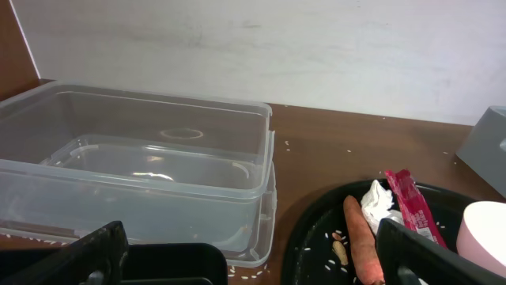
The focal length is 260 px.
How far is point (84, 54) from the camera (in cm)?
59.6
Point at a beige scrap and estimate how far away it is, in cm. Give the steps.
Location: (337, 248)
Endpoints: (335, 242), (346, 264)
Size in the image = sqrt((346 - 335)^2 + (264 - 242)^2) = 25 px
Actual size ≈ 2.5 cm
Depth = focal length * actual size / size in the image = 260 * 2.5 / 25 = 26.0 cm
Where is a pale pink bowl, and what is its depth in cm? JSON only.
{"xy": [482, 232], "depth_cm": 27.1}
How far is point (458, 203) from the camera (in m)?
0.356
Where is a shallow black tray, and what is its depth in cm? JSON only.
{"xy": [322, 218], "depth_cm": 32.2}
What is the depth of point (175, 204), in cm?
22.6
